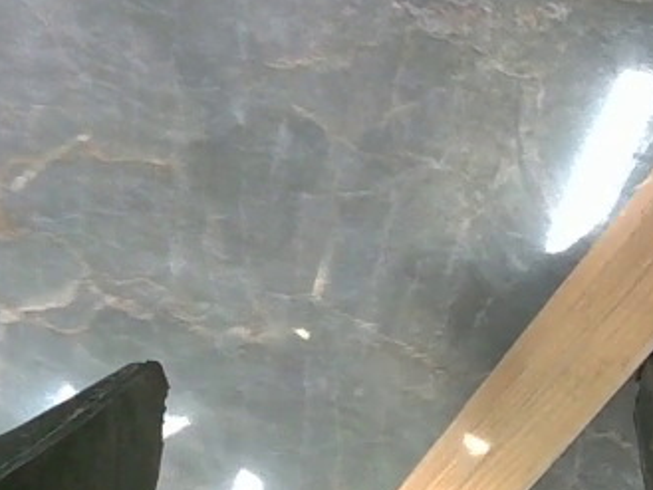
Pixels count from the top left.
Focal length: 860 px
[request] Is pixel x=145, y=471 less than 8.5 cm out from the lens?
[reply] No
[request] I need to know if pixel x=350, y=268 is closer than 50 cm to the camera.
[reply] Yes
[request] Which one is closer to the lens, pixel x=157, y=147 or pixel x=350, y=94, in this image?
[reply] Pixel x=350, y=94
[request] 4.4 cm — is pixel x=4, y=489 closer than that to the camera?
[reply] No
[request] Tell me the distance between the camera and pixel x=487, y=459.
[reply] 16.6 cm
[request] how far away is pixel x=328, y=191 from the camera in this shot
[reply] 19.0 cm
[request] Between pixel x=145, y=471 and pixel x=157, y=147, what's the distance?
[reply] 9.6 cm
